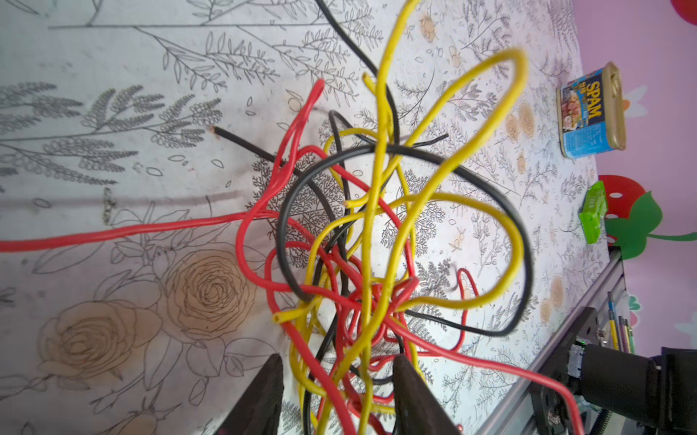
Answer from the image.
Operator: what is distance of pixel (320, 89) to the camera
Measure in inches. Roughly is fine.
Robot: 5 inches
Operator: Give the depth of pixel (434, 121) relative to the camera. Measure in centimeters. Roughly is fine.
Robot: 20 centimeters
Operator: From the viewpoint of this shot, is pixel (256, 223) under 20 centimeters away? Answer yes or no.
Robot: yes
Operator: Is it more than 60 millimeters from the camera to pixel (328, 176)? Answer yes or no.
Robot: yes
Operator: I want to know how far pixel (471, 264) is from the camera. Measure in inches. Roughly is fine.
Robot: 8 inches
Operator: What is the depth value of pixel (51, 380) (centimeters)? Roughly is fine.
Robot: 8 centimeters
